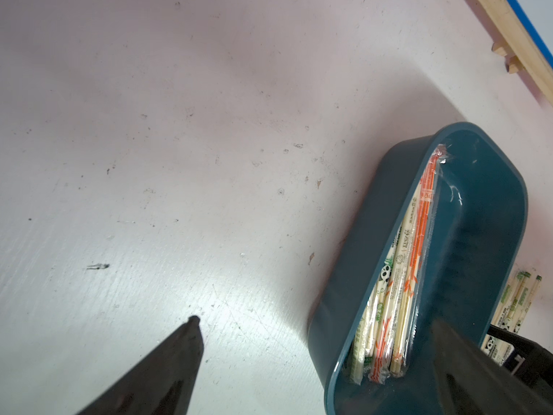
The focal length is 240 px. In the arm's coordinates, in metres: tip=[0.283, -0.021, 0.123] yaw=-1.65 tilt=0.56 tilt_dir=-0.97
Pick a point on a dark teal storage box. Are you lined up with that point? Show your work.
Dark teal storage box: pixel (483, 200)
Going straight down, the gripper lands at: (253, 252)
Gap right in the picture ~ 0.244 m
Gap up in the picture ~ 0.026 m
Picture right, in the arm's axes = (cos(yaw), sin(yaw)) = (cos(-1.65), sin(-1.65)) = (-0.079, -0.997)
Picture up, in the arm's axes = (-sin(yaw), cos(yaw)) = (0.997, -0.079)
Move = gap right * picture right + gap up * picture up = 0.244 * (-0.079, -0.997) + 0.026 * (0.997, -0.079) = (0.007, -0.245) m
New position = tip + move = (0.283, -0.021) + (0.007, -0.245) = (0.290, -0.266) m
Distance to move = sqrt(0.007**2 + (-0.245)**2) = 0.245 m
Lined up (within 0.02 m)? 0.245 >= 0.02, so no
